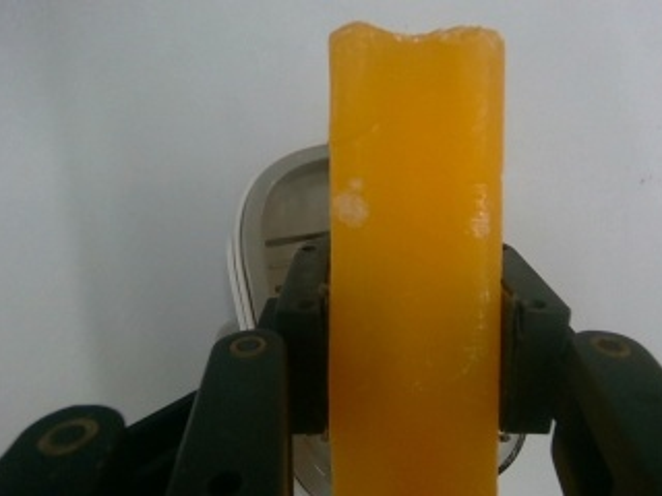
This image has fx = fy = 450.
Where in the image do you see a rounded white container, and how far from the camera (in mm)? (267, 236), 157 millimeters
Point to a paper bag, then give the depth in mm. No paper bag in view, so I can't say.
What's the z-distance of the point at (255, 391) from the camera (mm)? In camera coordinates, the point at (255, 391) has a depth of 62 millimeters.
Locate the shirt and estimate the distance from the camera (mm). I'd need a view that shows the shirt, and this one doesn't.
